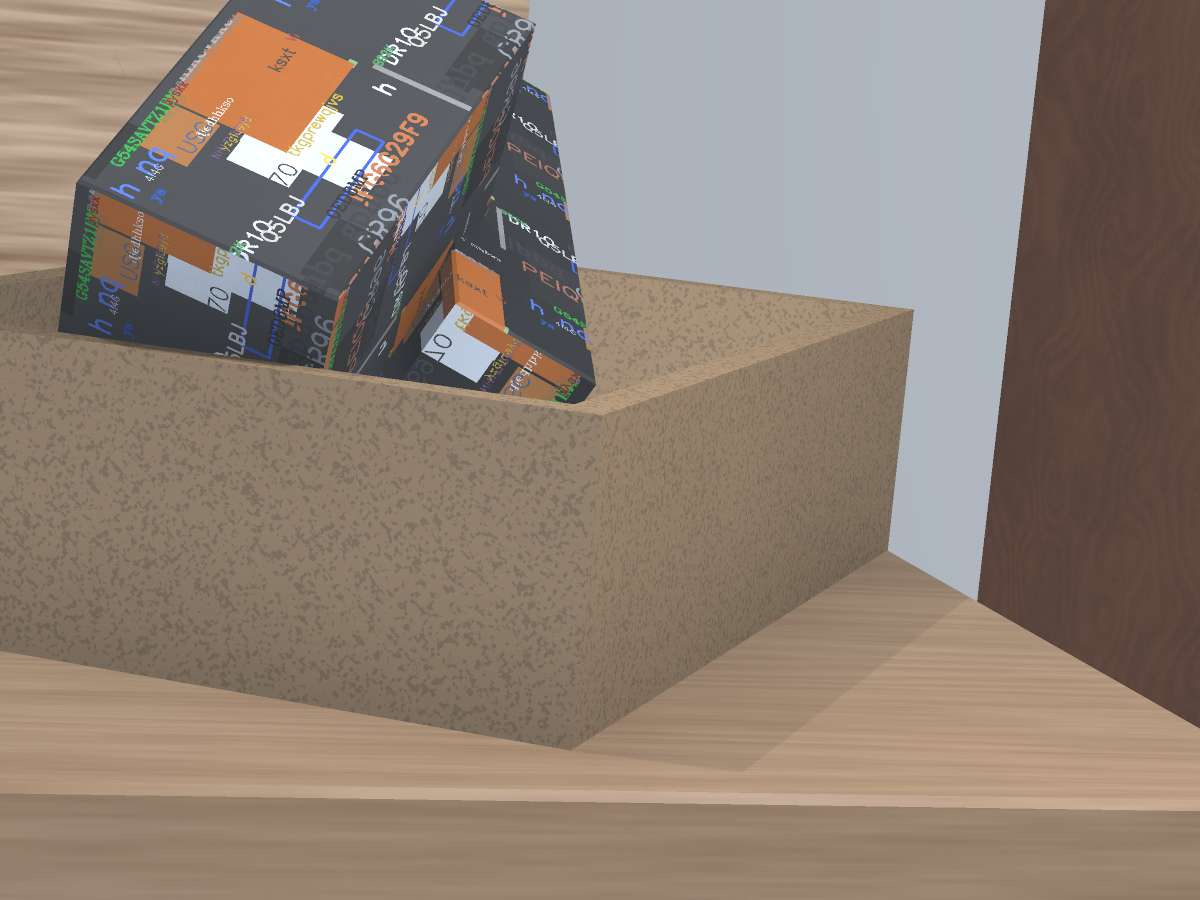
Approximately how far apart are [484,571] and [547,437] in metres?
0.034

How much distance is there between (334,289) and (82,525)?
0.083m

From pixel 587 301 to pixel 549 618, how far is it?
1.007ft

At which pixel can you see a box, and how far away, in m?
(297,180), 0.735 m

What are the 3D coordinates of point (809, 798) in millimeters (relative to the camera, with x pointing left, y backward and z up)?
(-45, -684, -75)

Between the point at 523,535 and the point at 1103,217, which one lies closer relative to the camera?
the point at 523,535

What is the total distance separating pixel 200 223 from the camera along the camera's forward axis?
71.9cm

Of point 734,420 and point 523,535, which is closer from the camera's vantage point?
point 523,535

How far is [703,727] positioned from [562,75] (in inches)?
180.66

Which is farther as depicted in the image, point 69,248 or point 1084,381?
point 1084,381

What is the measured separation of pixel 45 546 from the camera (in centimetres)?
73.8

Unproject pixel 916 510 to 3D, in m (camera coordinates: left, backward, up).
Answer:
(-0.483, -4.866, -0.092)

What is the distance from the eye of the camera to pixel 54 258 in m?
1.433

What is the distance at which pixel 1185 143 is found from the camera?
1.289m

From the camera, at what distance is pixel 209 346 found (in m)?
0.739

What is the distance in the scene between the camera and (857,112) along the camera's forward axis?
16.053ft

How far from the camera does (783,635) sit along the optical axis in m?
0.845

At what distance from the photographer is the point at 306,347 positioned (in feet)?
2.385
